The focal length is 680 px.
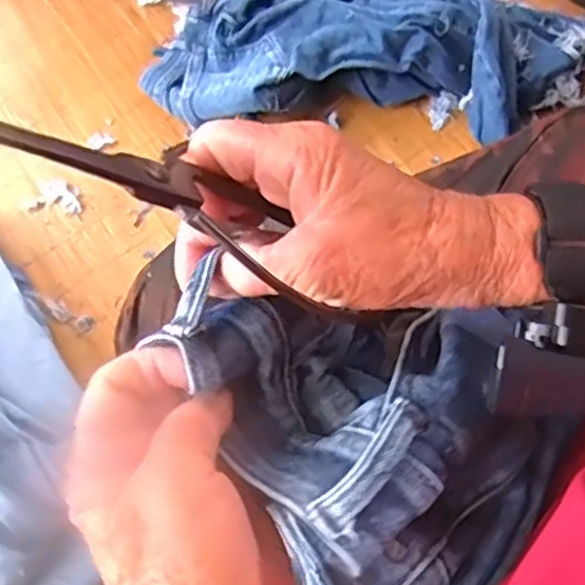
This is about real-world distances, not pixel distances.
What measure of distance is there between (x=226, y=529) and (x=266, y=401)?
6.4 cm

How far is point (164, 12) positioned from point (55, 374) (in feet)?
1.817

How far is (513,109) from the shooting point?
2.827 feet

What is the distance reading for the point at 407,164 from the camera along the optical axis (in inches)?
36.15

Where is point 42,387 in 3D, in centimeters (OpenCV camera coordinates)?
(-26.0, 9.9, 73.6)

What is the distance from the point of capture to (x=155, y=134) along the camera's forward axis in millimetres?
944

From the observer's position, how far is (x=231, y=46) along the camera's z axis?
889 millimetres

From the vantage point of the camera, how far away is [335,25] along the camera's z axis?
850 mm

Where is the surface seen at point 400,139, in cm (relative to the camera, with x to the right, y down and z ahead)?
(14.8, -20.9, 92.2)

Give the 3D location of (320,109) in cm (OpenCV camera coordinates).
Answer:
(3.9, -25.0, 92.5)

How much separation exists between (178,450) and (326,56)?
28.30 inches

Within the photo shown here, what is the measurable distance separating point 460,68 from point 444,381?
0.711 meters

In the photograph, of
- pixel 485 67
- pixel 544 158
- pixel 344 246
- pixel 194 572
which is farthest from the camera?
pixel 485 67

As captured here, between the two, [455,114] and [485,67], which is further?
[455,114]

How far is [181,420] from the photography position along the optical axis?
254 mm

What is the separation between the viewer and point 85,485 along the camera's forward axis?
0.814ft

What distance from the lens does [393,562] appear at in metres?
0.266

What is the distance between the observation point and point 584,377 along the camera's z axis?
250 millimetres

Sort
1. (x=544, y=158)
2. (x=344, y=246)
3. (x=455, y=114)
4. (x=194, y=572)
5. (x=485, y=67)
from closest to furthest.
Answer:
(x=194, y=572) → (x=344, y=246) → (x=544, y=158) → (x=485, y=67) → (x=455, y=114)

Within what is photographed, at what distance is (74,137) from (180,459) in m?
0.825

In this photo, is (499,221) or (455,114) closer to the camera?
(499,221)

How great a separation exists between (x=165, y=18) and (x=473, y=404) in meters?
0.877

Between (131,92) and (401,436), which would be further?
(131,92)
